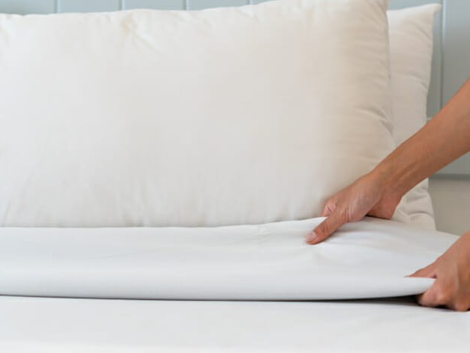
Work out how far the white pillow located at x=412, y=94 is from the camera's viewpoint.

1.36 meters

